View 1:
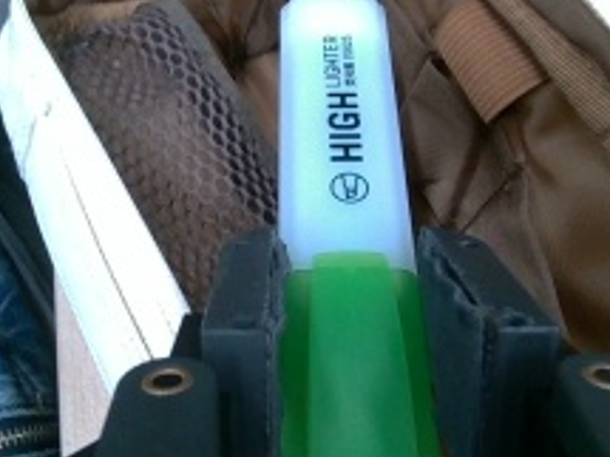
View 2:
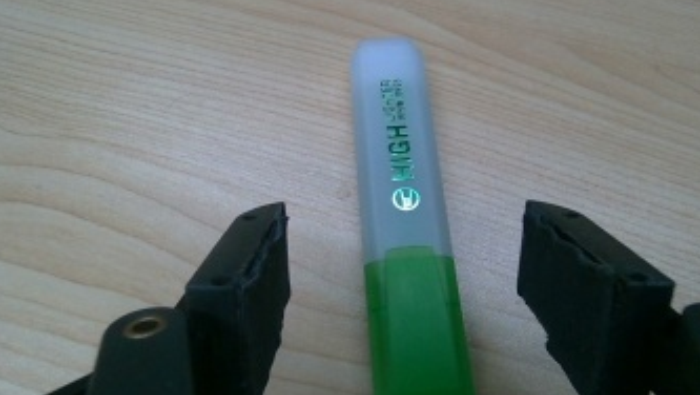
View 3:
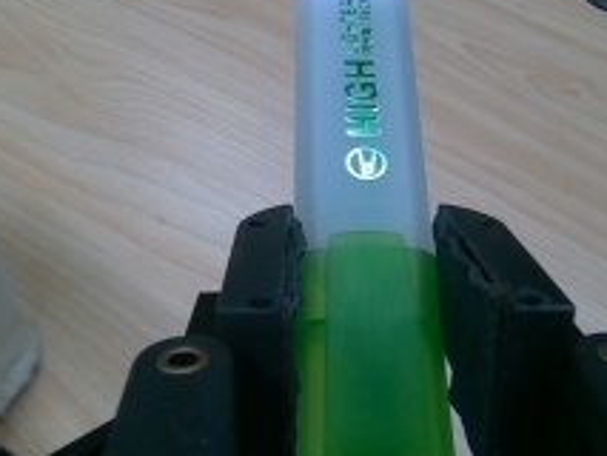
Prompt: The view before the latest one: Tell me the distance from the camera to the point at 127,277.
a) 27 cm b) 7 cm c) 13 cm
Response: c)

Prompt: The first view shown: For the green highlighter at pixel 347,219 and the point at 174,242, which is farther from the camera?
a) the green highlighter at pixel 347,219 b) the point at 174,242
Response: b)

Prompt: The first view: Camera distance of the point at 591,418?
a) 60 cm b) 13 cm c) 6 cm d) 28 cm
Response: c)

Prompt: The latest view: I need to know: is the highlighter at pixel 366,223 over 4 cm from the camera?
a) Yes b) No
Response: a)

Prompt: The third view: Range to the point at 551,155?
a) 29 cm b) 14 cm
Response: a)

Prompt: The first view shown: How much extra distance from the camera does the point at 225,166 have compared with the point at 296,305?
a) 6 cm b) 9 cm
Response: a)

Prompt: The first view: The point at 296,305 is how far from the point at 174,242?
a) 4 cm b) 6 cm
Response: b)

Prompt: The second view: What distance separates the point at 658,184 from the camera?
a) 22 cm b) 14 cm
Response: b)

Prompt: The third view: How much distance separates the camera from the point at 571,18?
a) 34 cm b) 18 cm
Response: a)

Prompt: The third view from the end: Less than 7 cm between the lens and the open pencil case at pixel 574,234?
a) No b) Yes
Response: a)

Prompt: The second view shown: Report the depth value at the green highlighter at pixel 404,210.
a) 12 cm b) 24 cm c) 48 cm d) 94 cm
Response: a)

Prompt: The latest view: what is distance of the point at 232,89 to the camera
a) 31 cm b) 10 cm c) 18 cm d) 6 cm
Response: a)

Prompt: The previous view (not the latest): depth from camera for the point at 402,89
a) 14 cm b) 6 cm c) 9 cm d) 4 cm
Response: a)

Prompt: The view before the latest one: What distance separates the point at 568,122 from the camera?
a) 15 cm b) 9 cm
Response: a)

